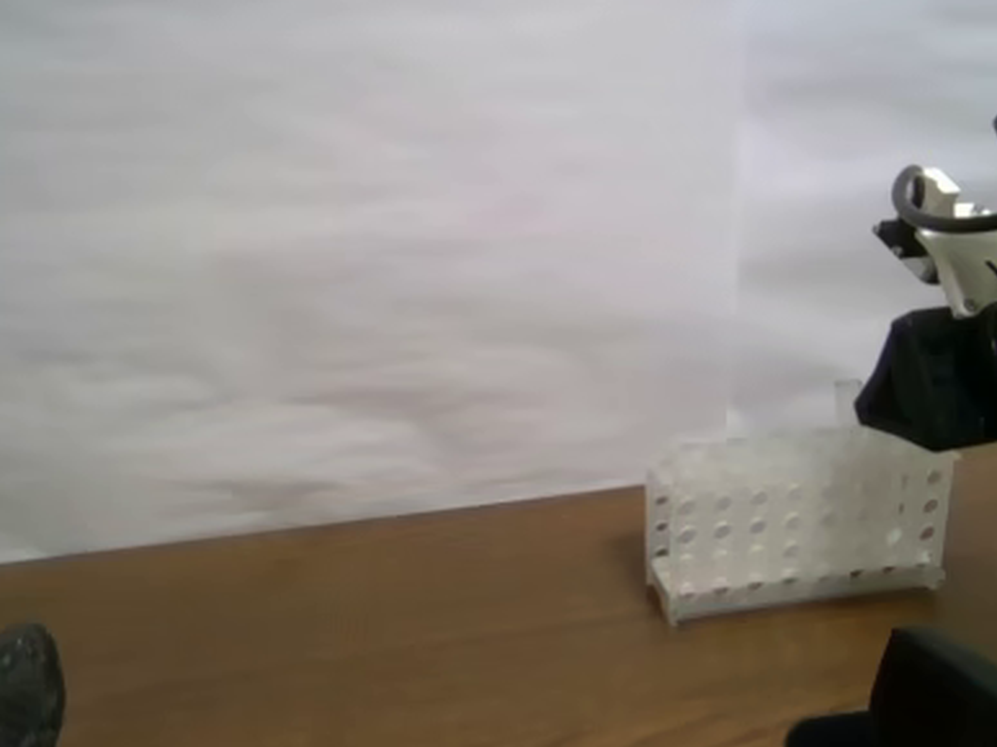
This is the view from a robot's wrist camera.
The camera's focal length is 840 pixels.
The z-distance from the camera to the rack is 20.0 inches.
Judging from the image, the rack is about 7.5 inches long.
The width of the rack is 4.3 inches.
